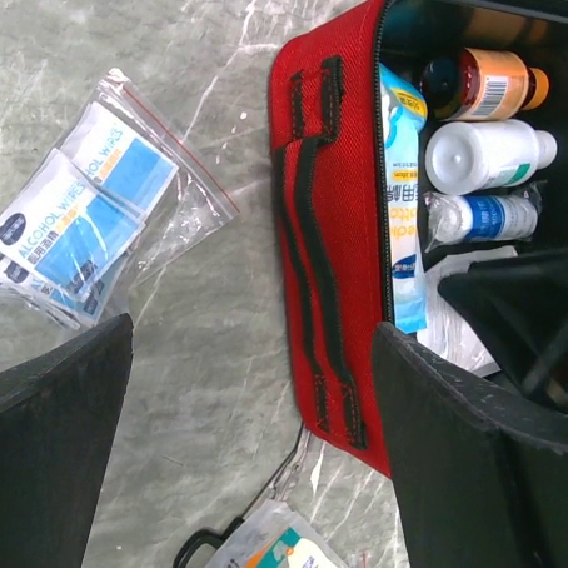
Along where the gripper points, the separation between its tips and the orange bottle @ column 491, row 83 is 19.5 centimeters.
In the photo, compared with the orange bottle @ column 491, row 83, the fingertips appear lower.
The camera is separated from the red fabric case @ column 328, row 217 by 22.8 centimeters.
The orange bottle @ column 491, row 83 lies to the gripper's right.
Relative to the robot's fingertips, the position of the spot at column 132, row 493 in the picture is lower.
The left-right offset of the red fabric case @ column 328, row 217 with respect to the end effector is 3.2 centimeters to the right.
